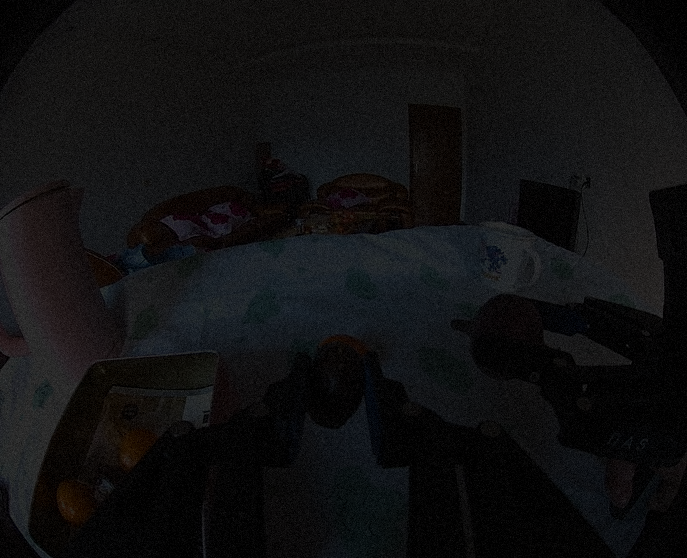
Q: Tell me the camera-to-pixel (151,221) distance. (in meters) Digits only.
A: 1.98
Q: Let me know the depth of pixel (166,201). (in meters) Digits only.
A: 2.20
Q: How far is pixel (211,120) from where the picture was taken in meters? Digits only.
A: 2.77
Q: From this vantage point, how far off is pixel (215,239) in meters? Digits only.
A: 2.11
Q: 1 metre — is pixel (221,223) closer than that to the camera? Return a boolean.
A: False
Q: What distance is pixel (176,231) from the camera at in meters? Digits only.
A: 2.00
